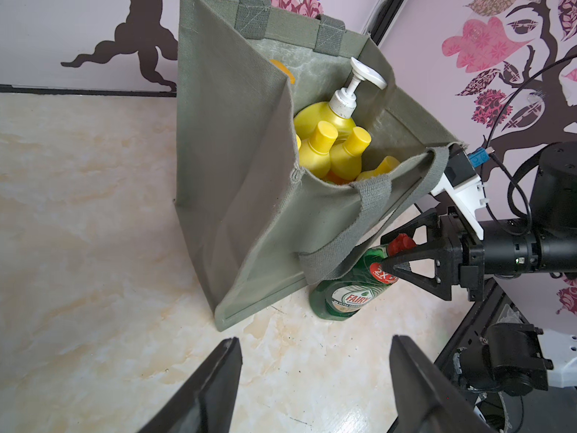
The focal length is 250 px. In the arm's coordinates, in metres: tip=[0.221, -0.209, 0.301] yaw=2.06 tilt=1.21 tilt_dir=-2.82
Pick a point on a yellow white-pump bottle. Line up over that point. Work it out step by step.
Yellow white-pump bottle: at (334, 111)
Where the gripper would land: (215, 409)
Gap right in the picture: about 0.056 m
Gap up in the picture: about 0.300 m
Picture right, in the arm's axes = (cos(yaw), sin(yaw)) = (cos(2.06), sin(2.06)) = (-0.470, 0.883)
Picture up, in the arm's axes = (-sin(yaw), cos(yaw)) = (-0.883, -0.470)
Move = gap right * picture right + gap up * picture up = 0.056 * (-0.470, 0.883) + 0.300 * (-0.883, -0.470) = (-0.291, -0.092) m
New position = tip + move = (0.221, -0.209) + (-0.291, -0.092) = (-0.070, -0.301) m
Length of the move = sqrt((-0.291)^2 + (-0.092)^2) = 0.305 m
Lined up before moving (within 0.02 m)? 0.305 >= 0.02, so no
